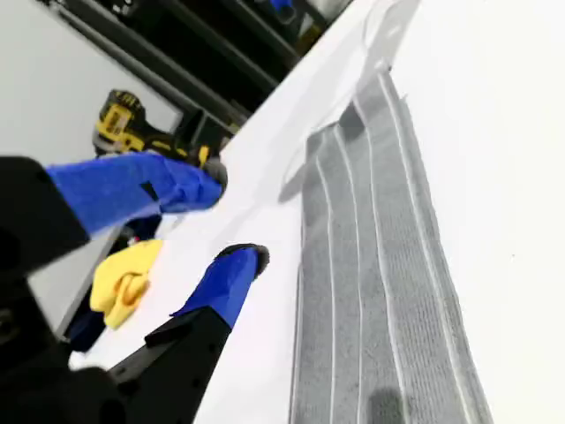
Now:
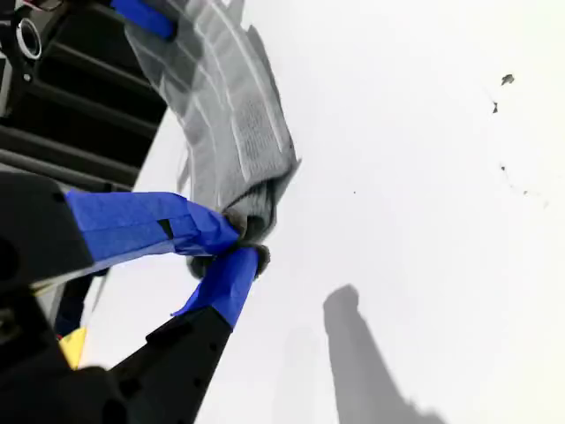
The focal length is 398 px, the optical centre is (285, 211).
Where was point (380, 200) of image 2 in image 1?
[548, 280]
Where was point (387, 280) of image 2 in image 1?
[538, 353]
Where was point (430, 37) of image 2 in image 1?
out of view
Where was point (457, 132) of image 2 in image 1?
out of view
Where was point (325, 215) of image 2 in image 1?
[477, 264]
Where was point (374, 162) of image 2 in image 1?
[550, 241]
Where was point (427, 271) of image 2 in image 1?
out of view
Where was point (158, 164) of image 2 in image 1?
[275, 125]
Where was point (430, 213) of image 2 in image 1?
out of view
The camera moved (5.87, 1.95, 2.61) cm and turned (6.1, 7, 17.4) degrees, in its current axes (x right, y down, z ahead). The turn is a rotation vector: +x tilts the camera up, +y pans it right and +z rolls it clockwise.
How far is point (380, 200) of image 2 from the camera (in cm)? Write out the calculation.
Same point in image 1: (548, 280)
Lens distortion: small
Without the rotation = (548, 280) rotated by (-6.1, -7, -17.4) degrees = (500, 247)
Disparity in x = 500 - 380 = 120 px
Pixels from centre = 500 - 285 = 215 px
Depth = (focal length * move right - pixels from centre * move ahead) / disparity = (398 * 5.87 - 215 * 2.61) / 120 = (2336.26 - 561.15) / 120 = 1775.11 / 120 = 14.8 cm
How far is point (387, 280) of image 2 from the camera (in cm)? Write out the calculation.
Same point in image 1: (538, 353)
Lens distortion: small
Without the rotation = (538, 353) rotated by (-6.1, -7, -17.4) degrees = (517, 316)
Disparity in x = 517 - 387 = 130 px
Pixels from centre = 517 - 285 = 232 px
Depth = (focal length * move right - pixels from centre * move ahead) / disparity = (398 * 5.87 - 232 * 2.61) / 130 = (2336.26 - 605.52) / 130 = 1730.74 / 130 = 13.3 cm
